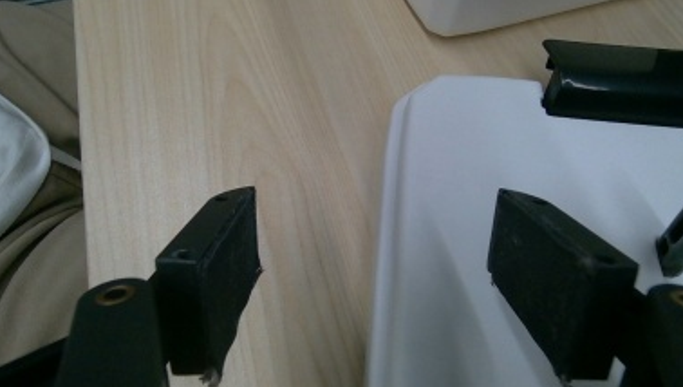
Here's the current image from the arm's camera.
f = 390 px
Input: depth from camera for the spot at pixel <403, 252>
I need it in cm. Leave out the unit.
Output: 12.7
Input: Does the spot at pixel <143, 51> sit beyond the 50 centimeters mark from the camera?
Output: No.
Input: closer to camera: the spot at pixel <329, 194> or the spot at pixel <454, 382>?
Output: spot at pixel <454, 382>
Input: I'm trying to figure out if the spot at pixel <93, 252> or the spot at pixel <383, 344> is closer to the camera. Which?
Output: spot at pixel <383, 344>
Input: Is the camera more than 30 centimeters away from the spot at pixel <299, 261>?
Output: No.
